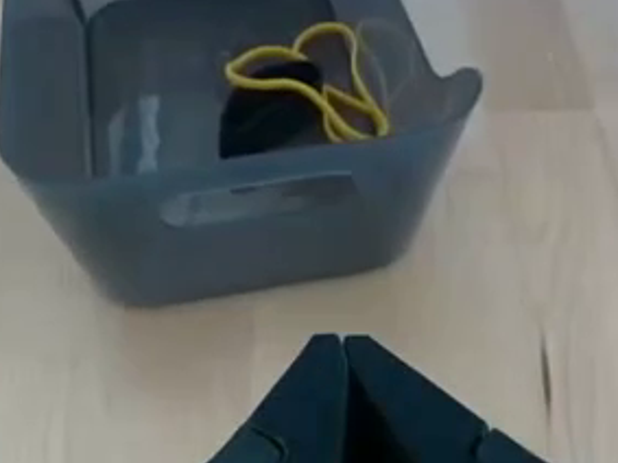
depth margin the spot at pixel <350, 1> over the spot at pixel <429, 429> - 0.258 m.
the spot at pixel <472, 363> camera range - 0.240 m.
the spot at pixel <284, 40> distance to camera - 0.329 m.
3D distance between the spot at pixel <472, 363> and the spot at pixel <542, 243> - 0.059 m.
the spot at pixel <542, 243> depth from viewpoint - 0.270 m.
farthest of the spot at pixel <581, 378> and the spot at pixel <232, 110> - The spot at pixel <232, 110>.
